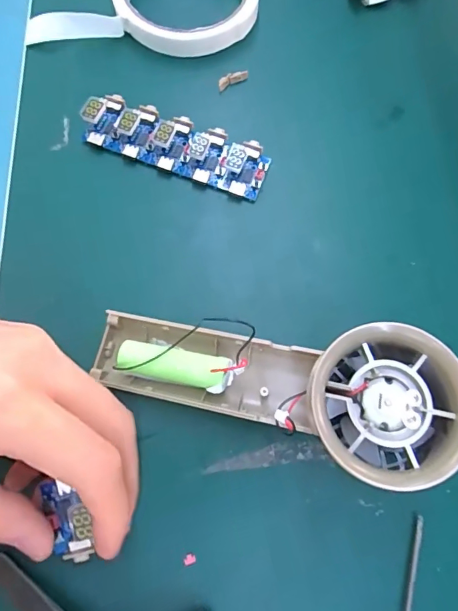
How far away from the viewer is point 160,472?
0.217 metres

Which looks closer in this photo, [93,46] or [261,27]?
[93,46]

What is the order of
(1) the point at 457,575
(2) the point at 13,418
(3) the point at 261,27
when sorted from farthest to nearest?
(3) the point at 261,27, (1) the point at 457,575, (2) the point at 13,418

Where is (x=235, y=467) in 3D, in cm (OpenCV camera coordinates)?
(0.3, 7.3, 21.8)

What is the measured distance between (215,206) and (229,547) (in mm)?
167

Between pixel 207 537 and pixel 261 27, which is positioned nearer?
pixel 207 537

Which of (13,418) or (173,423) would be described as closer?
(13,418)

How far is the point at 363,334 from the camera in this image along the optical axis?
17.8 centimetres

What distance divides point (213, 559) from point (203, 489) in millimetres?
28

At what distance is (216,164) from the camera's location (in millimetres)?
250

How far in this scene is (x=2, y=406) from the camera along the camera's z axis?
5.81 inches

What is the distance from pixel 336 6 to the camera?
1.088 feet

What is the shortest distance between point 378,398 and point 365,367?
0.013m

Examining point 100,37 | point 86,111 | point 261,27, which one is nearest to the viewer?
point 86,111

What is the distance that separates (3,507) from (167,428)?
0.236ft

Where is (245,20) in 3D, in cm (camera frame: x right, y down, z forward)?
(1.1, -18.0, 26.2)

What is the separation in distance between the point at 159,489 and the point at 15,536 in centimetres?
5.9

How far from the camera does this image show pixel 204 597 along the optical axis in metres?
0.205

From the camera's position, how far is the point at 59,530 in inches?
7.69

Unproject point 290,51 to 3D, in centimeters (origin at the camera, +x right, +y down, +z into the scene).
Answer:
(5.3, -21.7, 35.8)

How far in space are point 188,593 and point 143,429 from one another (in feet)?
0.225

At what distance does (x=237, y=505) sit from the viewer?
0.214 m

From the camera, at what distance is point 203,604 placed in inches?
8.05
